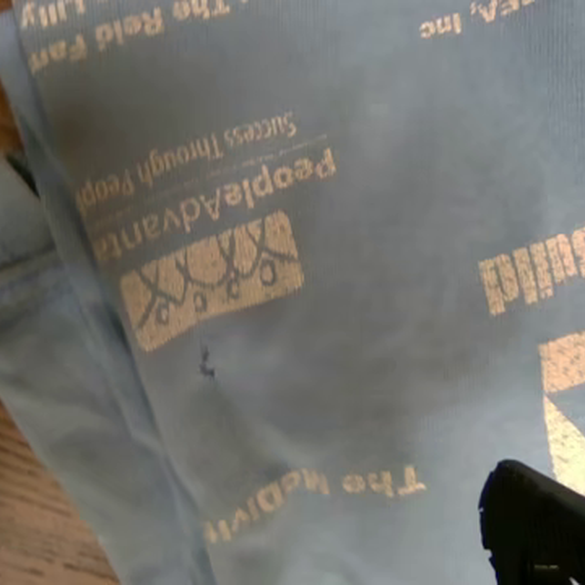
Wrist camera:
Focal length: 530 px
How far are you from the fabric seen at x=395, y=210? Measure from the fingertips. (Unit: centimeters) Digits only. 7.0
